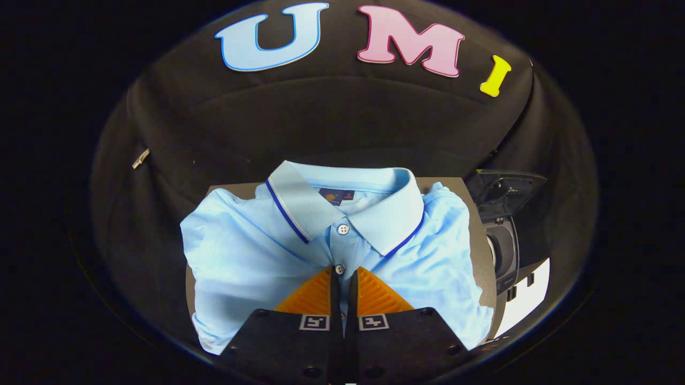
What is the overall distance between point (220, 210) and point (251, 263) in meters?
0.087

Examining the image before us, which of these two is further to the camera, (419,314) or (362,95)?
(362,95)

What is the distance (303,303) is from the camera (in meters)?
0.084

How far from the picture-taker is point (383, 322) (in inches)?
2.39

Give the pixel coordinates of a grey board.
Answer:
(480, 256)

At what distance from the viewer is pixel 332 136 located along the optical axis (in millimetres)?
634

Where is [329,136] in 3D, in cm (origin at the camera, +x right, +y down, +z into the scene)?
(-6.3, -27.9, 63.3)

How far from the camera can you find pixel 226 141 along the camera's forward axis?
0.556 meters

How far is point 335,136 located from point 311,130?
9.7 centimetres

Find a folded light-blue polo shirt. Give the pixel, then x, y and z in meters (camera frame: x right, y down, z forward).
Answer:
(251, 251), at (-0.098, 0.062, 0.156)

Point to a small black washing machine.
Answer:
[505,251]

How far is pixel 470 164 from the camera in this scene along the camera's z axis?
2.737 ft

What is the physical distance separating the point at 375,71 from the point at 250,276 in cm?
63.1

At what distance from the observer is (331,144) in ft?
2.188

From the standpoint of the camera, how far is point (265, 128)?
0.549m

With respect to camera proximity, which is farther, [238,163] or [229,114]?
[238,163]

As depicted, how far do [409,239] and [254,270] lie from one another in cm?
16.0

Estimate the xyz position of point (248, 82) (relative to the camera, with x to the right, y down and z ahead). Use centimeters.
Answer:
(-30.7, -42.1, 35.7)

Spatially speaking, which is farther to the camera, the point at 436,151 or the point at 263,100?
the point at 436,151

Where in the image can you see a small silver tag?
(141,158)

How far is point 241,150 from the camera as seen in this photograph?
61.8 cm
